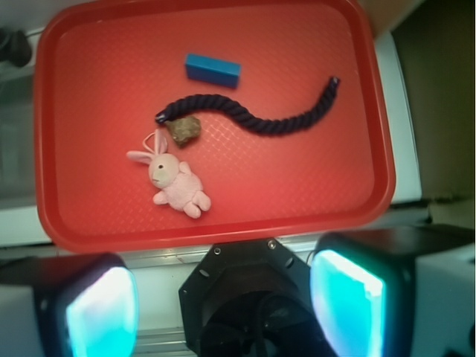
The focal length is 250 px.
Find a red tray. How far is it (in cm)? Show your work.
Position in the image: (111, 68)
Edge pixels: (35, 129), (385, 114)
Size in the image = sqrt((385 - 35)^2 + (129 - 114)^2) = 350 px
True size ≈ 40.6 cm
Distance from the camera = focal length * true size / size in the image = 250 * 40.6 / 350 = 29.0 cm
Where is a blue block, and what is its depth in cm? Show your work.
Position in the image: (204, 68)
Edge pixels: (185, 65), (238, 76)
Size in the image = sqrt((238 - 185)^2 + (76 - 65)^2) = 54 px
True size ≈ 5.9 cm
Distance from the camera = focal length * true size / size in the image = 250 * 5.9 / 54 = 27.3 cm
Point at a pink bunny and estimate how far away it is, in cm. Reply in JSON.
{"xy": [171, 175], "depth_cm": 24.9}
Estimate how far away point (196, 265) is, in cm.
27.9
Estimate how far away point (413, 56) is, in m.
0.28
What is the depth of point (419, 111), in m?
0.28
